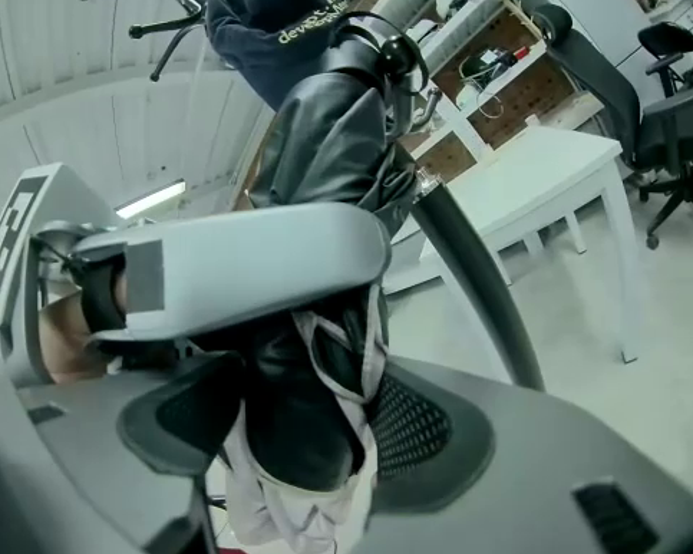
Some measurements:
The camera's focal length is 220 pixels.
(1) Which sits in front relative to the camera, the coat rack located at (487,284) or the folded black umbrella located at (333,149)?
Solution: The folded black umbrella.
(2) Camera distance of pixel (445,238)?
Solution: About 0.22 m.
(3) Camera-to-pixel (181,121) range?
Solution: About 1.47 m.
(4) Figure out whether pixel (435,304) or pixel (215,135) is nearer the camera.
Solution: Pixel (435,304).
